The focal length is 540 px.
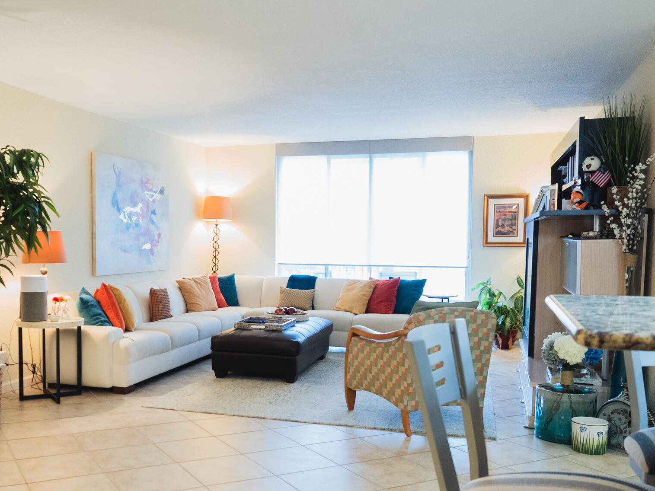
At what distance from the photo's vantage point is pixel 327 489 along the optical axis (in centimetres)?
287

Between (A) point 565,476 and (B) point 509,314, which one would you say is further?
(B) point 509,314

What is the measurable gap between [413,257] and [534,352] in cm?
295

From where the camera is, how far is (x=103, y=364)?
4571 mm

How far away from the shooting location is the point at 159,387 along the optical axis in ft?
15.9

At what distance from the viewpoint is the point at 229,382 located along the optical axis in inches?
196

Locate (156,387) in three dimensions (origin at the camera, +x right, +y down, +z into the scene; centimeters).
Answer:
(-153, 127, 483)

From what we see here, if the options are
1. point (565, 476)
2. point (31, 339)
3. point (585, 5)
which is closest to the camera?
point (565, 476)

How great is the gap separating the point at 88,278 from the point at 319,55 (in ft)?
11.2

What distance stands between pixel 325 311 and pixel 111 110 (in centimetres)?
322

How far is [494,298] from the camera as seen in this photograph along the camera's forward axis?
6.88 meters

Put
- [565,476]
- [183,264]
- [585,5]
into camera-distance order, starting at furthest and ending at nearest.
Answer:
1. [183,264]
2. [585,5]
3. [565,476]

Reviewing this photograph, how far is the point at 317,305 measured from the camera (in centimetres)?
680

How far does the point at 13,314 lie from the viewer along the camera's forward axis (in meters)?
4.75

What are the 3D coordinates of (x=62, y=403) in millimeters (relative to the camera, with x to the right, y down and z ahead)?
(-2116, 1265, 4319)

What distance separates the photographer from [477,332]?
3.60m

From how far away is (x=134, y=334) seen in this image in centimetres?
484

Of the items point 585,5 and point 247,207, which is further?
point 247,207

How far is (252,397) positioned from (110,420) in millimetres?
1119

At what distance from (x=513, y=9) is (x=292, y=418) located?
3094mm

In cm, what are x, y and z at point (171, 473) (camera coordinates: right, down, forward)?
(-88, 129, 304)

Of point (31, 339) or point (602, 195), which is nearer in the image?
point (602, 195)

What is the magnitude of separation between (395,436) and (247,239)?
490cm
